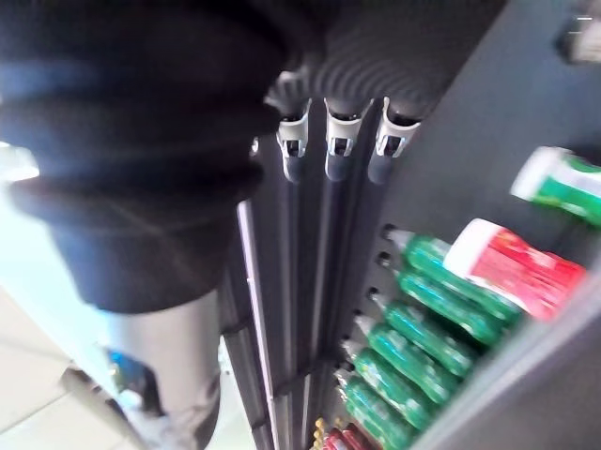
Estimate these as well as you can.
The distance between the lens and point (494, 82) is 23.2 cm.
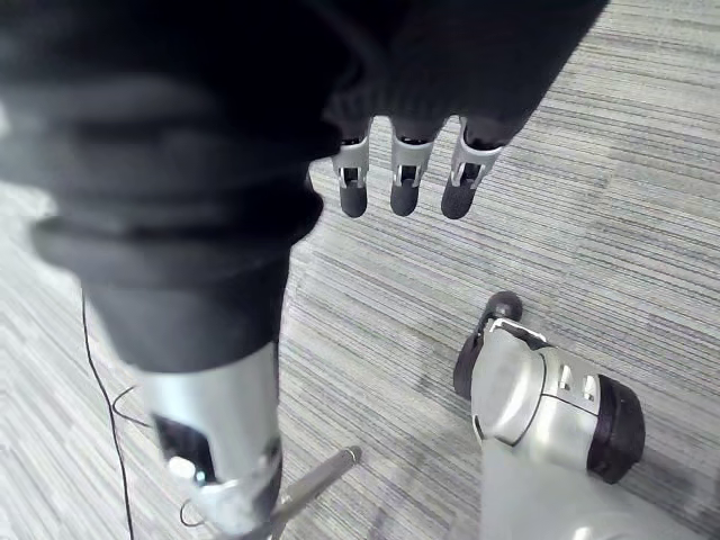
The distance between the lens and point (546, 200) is 56.0 cm.
